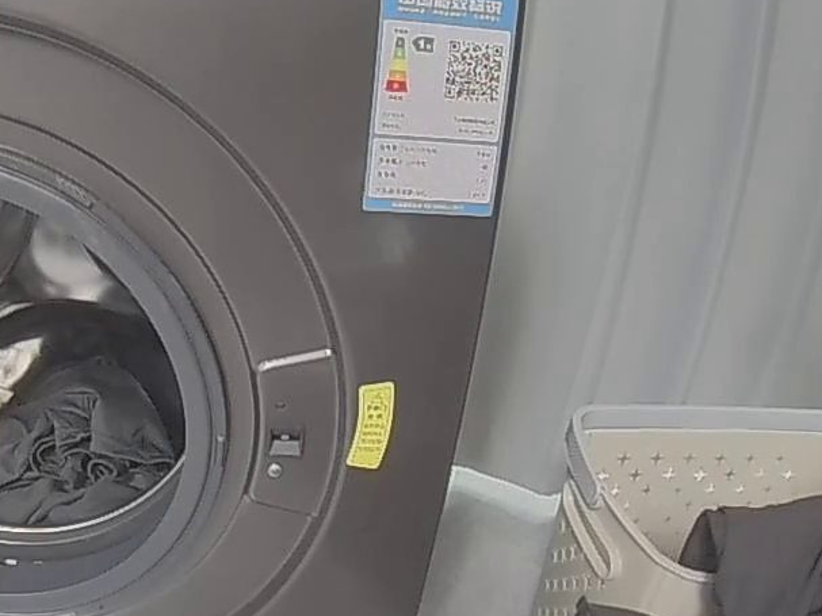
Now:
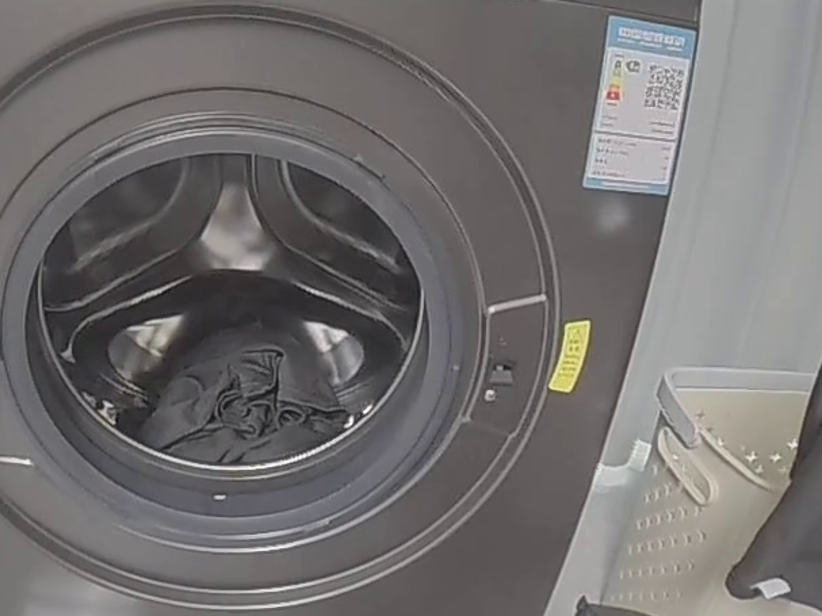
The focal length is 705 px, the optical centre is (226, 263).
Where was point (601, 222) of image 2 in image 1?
[387, 255]
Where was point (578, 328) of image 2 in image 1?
[378, 390]
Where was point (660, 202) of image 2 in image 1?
[479, 225]
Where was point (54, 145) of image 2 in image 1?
out of view
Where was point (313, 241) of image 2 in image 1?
hidden
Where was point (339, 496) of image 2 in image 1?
[110, 576]
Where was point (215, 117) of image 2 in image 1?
out of view
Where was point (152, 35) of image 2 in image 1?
out of view
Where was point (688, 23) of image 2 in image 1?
out of view
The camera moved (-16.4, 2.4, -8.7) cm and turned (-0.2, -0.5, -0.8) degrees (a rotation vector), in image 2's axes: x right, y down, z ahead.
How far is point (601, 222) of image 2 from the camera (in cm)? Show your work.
Match in image 1: (387, 255)
Lens distortion: too large to triangulate
Estimated depth ≈ 44.6 cm
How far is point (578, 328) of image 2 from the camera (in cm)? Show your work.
Match in image 1: (378, 390)
Lens distortion: too large to triangulate
Estimated depth ≈ 47.1 cm
